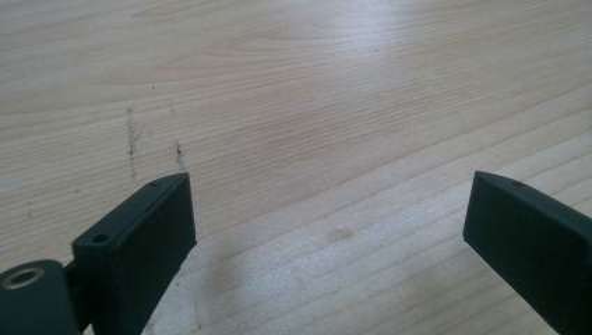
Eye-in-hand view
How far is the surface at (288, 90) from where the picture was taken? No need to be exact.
about 0.16 m
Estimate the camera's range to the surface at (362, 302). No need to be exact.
about 0.11 m
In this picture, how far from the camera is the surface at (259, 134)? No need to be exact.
about 0.14 m
